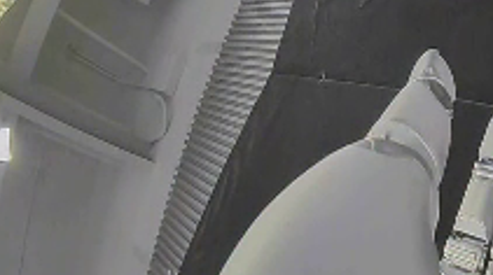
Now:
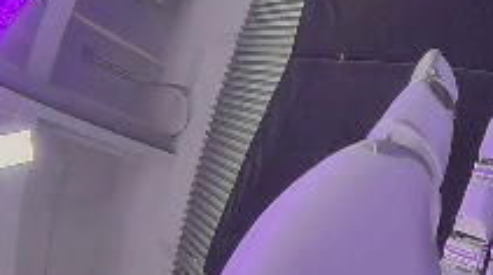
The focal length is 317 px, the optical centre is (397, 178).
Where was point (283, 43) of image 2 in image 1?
[266, 57]
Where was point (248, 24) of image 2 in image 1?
[232, 35]
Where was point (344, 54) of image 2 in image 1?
[325, 73]
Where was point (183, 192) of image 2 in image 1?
[160, 200]
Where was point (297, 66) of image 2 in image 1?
[278, 81]
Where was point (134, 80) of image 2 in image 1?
[116, 82]
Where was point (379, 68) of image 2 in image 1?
[359, 90]
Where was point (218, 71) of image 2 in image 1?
[200, 80]
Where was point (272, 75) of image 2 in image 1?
[253, 89]
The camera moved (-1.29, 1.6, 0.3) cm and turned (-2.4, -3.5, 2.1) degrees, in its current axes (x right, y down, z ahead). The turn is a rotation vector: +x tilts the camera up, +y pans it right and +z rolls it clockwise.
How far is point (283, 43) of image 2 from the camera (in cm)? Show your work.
In image 1: (266, 57)
Lens distortion: too large to triangulate
Depth by eye ≈ 117.3 cm
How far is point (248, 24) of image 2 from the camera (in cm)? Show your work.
In image 1: (232, 35)
Lens distortion: too large to triangulate
Depth by eye ≈ 134.0 cm
